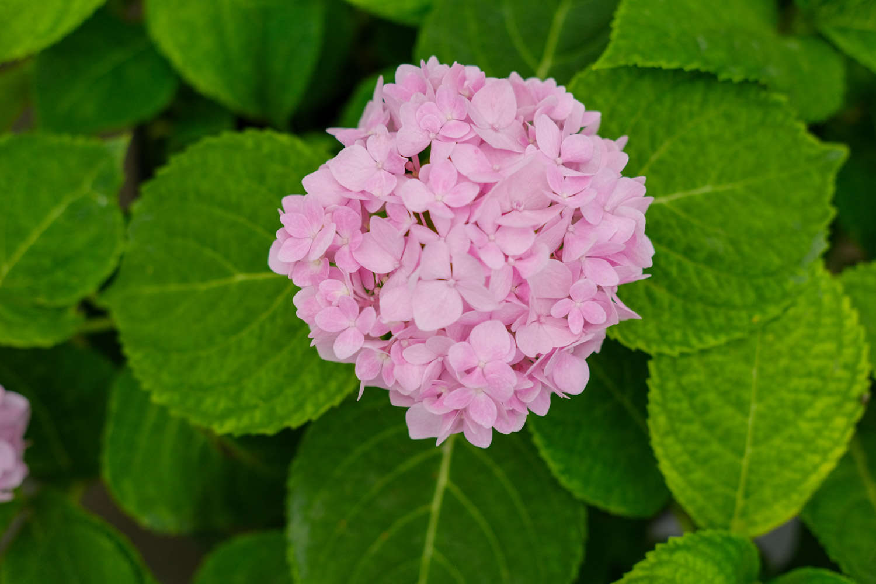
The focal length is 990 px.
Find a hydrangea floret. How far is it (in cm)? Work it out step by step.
Location: (465, 246)
Edges: (397, 403), (539, 80)
Size in the image = √((539 - 397)² + (403 - 80)²) = 353 px
True size ≈ 13.1 cm
Distance from the camera = focal length · true size / size in the image = 990 · 13.1 / 353 = 36.7 cm
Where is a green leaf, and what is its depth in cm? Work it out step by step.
Location: (222, 291)
Edges: (203, 142), (237, 431)
Size in the image = √((237 - 203)² + (431 - 142)²) = 291 px
True size ≈ 13.8 cm
Distance from the camera = focal length · true size / size in the image = 990 · 13.8 / 291 = 46.9 cm
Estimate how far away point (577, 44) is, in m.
0.50
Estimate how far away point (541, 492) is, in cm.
48.5
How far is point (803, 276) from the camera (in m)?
0.43
